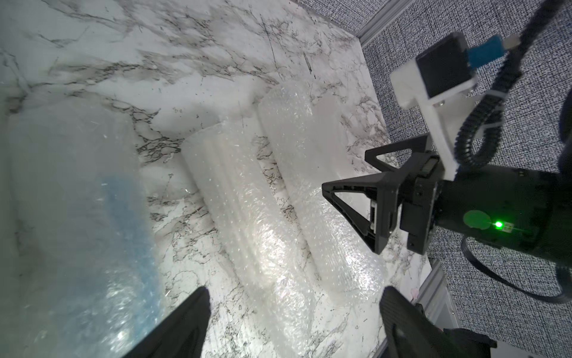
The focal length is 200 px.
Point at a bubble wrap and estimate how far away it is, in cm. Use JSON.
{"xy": [255, 229], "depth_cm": 20.6}
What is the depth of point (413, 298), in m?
0.473
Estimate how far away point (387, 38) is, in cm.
63.2
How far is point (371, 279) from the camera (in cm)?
28.6
